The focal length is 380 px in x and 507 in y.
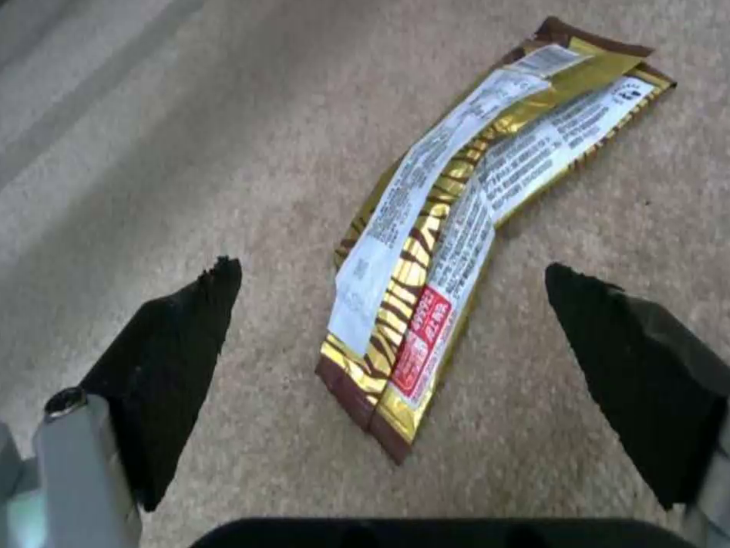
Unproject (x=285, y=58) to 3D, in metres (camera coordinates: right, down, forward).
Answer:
(-0.059, -0.121, 0.279)

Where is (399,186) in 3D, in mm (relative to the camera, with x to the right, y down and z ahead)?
(16, -31, 175)

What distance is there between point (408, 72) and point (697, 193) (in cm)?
15.4

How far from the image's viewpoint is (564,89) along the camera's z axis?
17.3cm

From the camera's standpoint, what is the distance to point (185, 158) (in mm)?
262

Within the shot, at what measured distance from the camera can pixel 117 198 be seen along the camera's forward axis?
0.867 ft

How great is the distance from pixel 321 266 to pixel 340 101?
94mm

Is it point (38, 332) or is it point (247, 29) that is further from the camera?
point (247, 29)

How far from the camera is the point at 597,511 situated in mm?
124

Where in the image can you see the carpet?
(186, 150)

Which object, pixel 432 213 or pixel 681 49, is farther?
pixel 681 49

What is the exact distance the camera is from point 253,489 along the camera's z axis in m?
0.157

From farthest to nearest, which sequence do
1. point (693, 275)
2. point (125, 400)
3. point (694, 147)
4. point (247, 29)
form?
point (247, 29)
point (694, 147)
point (693, 275)
point (125, 400)

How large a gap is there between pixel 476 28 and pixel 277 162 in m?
0.140

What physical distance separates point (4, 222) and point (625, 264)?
41.4 centimetres

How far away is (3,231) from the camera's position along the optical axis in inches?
11.27

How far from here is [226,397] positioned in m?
0.178

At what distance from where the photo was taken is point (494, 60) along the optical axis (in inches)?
8.67

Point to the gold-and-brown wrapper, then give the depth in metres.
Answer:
(448,251), 0.153 metres
